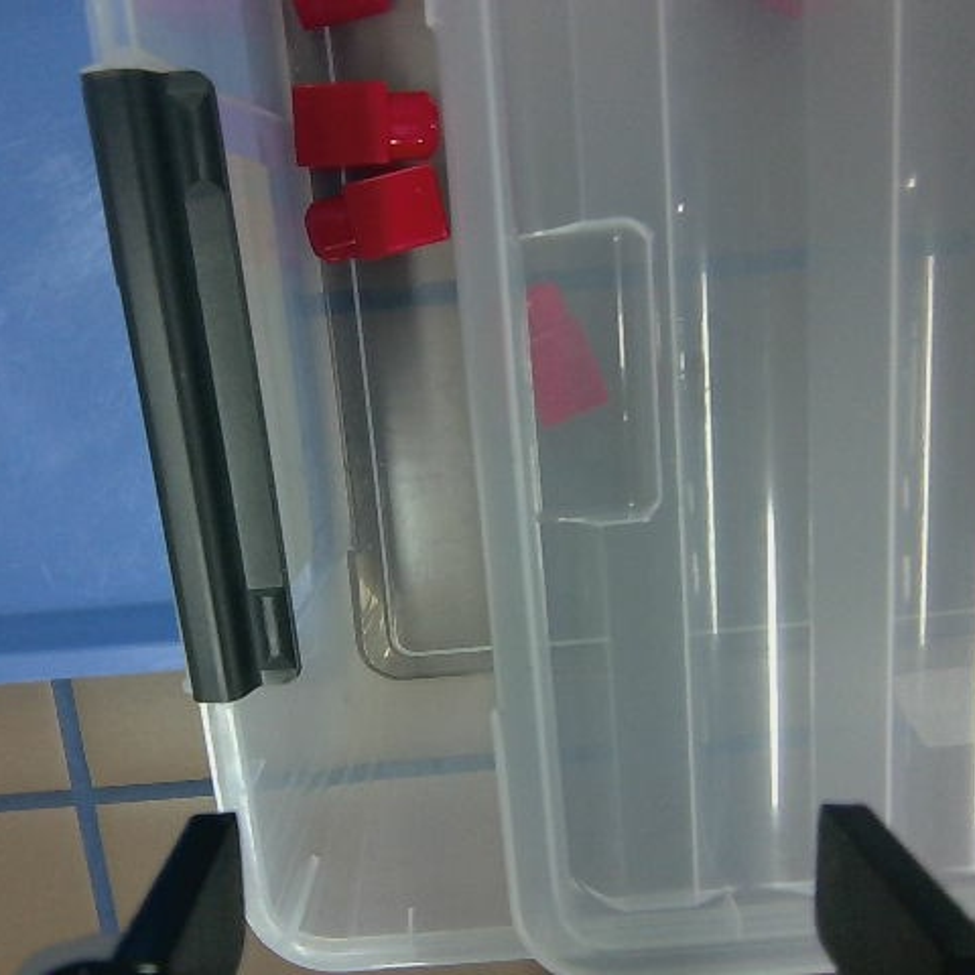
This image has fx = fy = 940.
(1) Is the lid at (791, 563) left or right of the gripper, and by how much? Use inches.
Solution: Right: 6.0 inches.
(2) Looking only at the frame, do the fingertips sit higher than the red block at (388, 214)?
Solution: No.
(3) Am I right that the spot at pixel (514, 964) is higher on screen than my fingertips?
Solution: No.
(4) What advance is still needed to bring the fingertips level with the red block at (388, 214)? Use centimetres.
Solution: 24.0 centimetres.
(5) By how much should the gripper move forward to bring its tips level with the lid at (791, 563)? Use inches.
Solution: 11.9 inches.
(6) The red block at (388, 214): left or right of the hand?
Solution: Left.
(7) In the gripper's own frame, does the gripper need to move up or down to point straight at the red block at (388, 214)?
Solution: Up.
